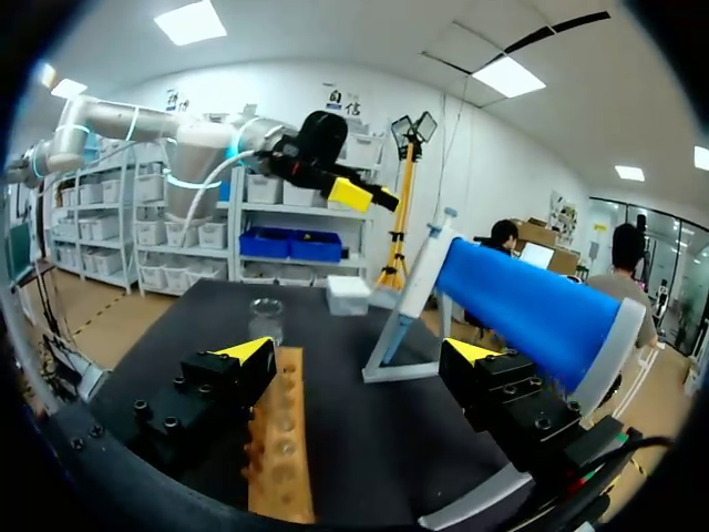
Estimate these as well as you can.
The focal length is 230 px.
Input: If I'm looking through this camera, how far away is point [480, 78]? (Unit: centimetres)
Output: About 163.1 centimetres.
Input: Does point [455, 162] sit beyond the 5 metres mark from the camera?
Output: no
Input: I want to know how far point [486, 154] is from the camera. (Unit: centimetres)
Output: I'd say 252.4 centimetres.
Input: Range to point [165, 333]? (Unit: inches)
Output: It's 14.2 inches away.
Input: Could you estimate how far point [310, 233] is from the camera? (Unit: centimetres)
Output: I'd say 229.2 centimetres.
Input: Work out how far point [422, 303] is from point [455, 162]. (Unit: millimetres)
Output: About 2737 millimetres, straight-line.
